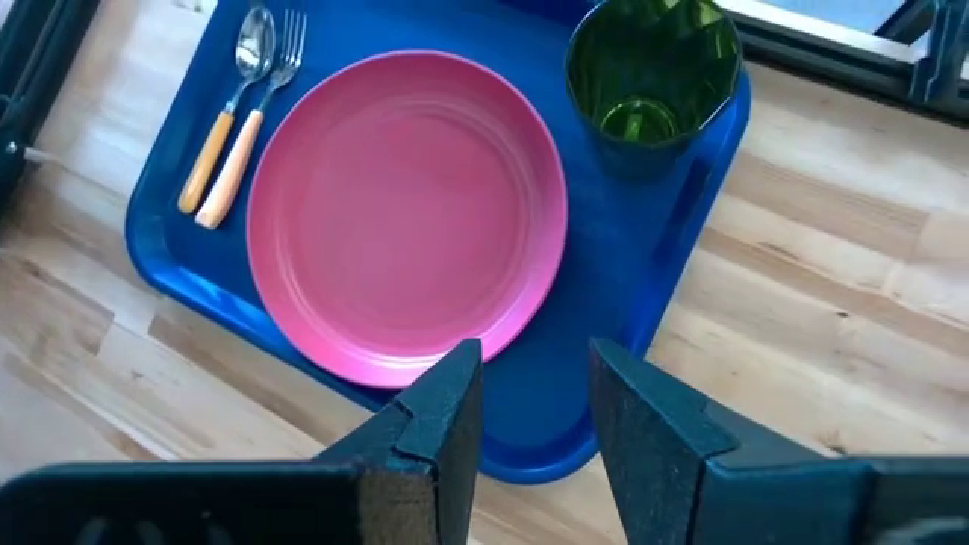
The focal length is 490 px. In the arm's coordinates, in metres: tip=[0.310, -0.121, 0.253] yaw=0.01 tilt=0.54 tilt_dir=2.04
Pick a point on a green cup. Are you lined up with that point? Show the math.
Green cup: pixel (653, 68)
Where the gripper would land: (601, 340)
Offset right in the picture: about 0.041 m
Offset up in the picture: about 0.176 m
Picture right, in the arm's axes = (cos(yaw), sin(yaw)) = (cos(0.01), sin(0.01)) = (1.000, 0.010)
Picture up, in the arm's axes = (-sin(yaw), cos(yaw)) = (-0.010, 1.000)
Move = offset right * picture right + offset up * picture up = 0.041 * (1.000, 0.010) + 0.176 * (-0.010, 1.000) = (0.039, 0.176) m
Goal = tip + move = (0.310, -0.121) + (0.039, 0.176) = (0.349, 0.055) m
Distance to move = sqrt(0.039^2 + 0.176^2) = 0.180 m
Lined up (within 0.02 m)? 0.180 >= 0.02, so no
